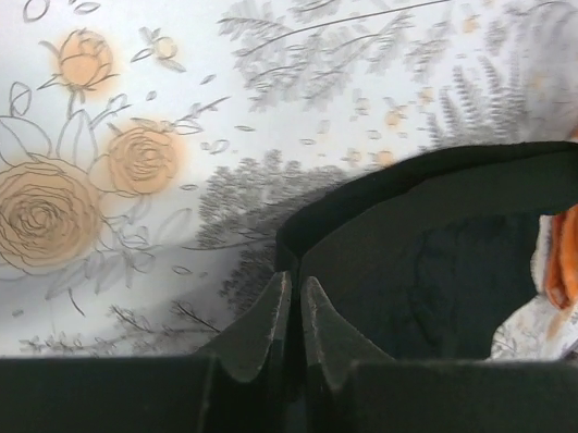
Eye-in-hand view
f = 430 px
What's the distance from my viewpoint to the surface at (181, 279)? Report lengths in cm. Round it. I'd estimate 19 cm.
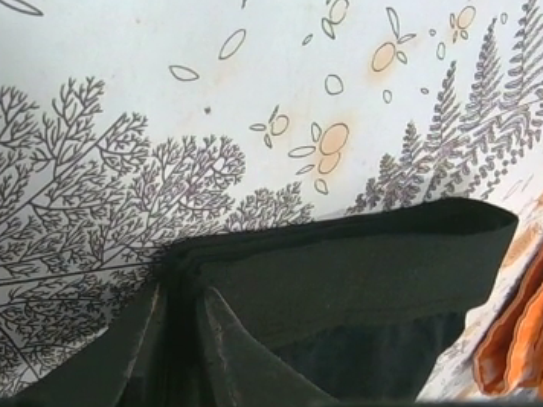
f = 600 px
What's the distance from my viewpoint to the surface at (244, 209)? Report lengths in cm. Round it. I'd estimate 15 cm.
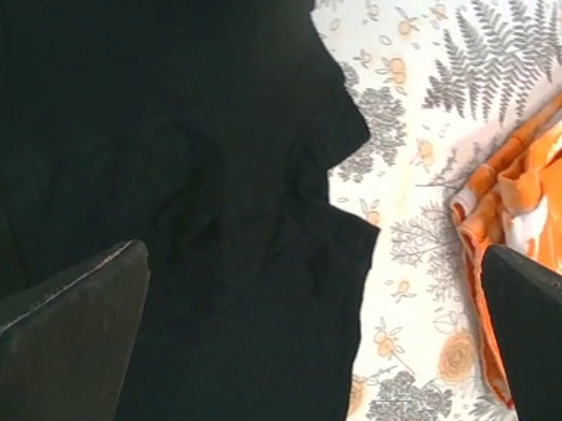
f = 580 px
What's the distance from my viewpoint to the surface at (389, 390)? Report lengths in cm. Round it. I'd estimate 40 cm.
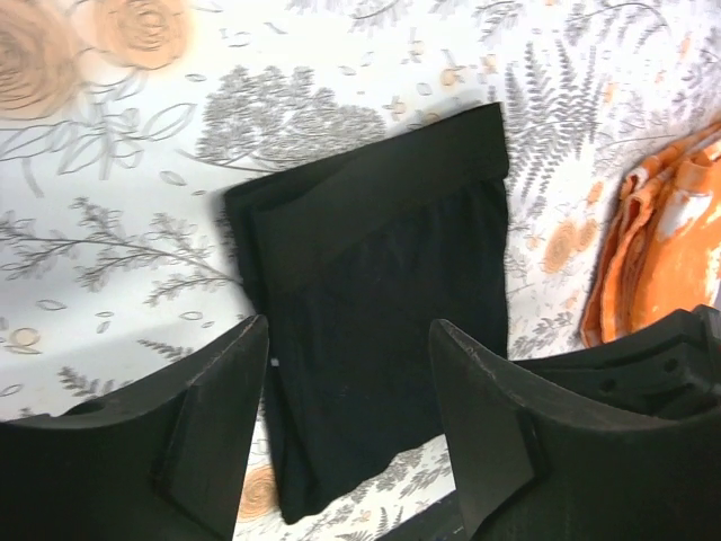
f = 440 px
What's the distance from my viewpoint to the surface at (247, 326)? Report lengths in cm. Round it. I'd estimate 13 cm.
